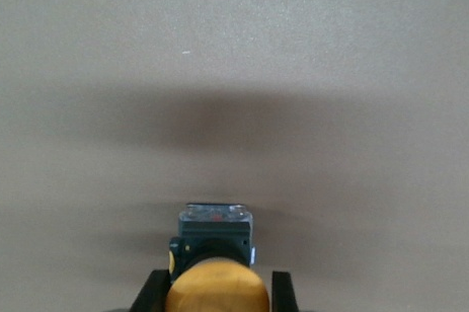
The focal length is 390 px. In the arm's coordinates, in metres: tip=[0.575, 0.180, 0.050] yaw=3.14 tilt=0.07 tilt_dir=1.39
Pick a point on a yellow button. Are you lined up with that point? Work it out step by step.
Yellow button: at (217, 307)
Spot straight below the gripper: (222, 295)
Error right in the picture ≈ 0.000 m
Error up in the picture ≈ 0.014 m (as if seen from straight overhead; perspective puts the point's pixel below the landing spot)
Picture right, in the arm's axes = (cos(yaw), sin(yaw)) = (cos(3.14), sin(3.14)) = (-1.000, 0.002)
Picture up, in the arm's axes = (-sin(yaw), cos(yaw)) = (-0.002, -1.000)
Move = error right × picture right + error up × picture up = 0.000 × (-1.000, 0.002) + 0.014 × (-0.002, -1.000) = (0.000, -0.014) m
New position = tip + move = (0.575, 0.180) + (0.000, -0.014) = (0.575, 0.166) m
Length of the move = √(0.000² + (-0.014)²) = 0.014 m
Lined up (within 0.02 m)? 0.014 < 0.02, so yes
